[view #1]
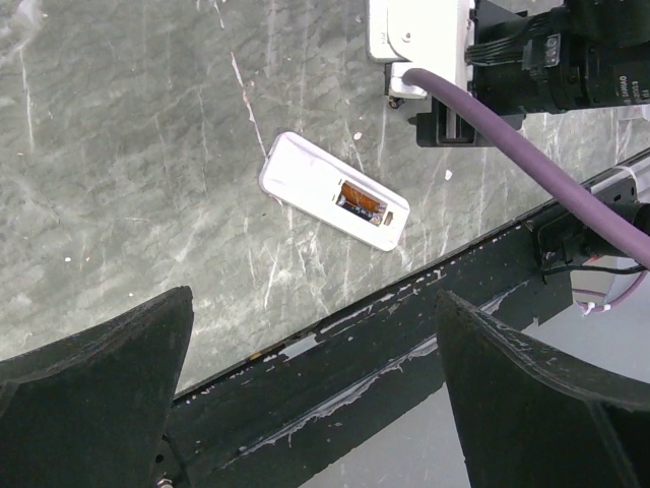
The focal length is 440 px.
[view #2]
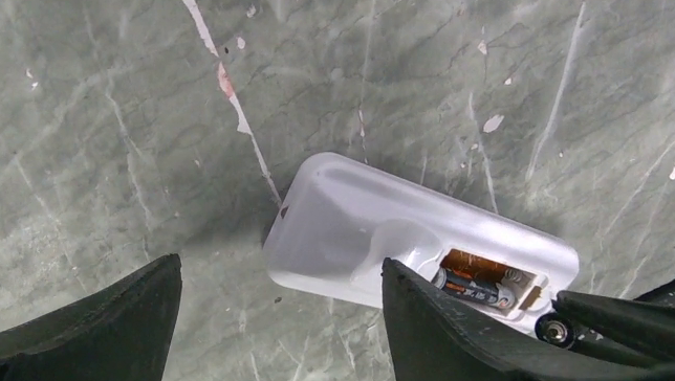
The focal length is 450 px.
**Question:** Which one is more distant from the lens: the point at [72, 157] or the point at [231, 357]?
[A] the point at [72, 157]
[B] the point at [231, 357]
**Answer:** B

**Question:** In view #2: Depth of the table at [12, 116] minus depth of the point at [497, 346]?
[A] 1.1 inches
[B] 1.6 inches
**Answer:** B

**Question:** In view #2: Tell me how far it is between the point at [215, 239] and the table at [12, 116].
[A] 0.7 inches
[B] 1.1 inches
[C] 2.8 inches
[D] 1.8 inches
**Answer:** C

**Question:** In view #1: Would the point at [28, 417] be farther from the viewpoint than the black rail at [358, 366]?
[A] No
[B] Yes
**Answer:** A

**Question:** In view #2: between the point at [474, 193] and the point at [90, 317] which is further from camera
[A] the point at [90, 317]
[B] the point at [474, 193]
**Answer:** B

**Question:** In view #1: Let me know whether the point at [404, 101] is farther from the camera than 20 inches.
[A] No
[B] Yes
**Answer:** A

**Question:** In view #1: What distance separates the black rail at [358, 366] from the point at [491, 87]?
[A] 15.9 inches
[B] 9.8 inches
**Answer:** B

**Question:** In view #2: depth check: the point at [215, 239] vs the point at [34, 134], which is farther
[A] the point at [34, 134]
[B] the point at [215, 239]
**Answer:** B

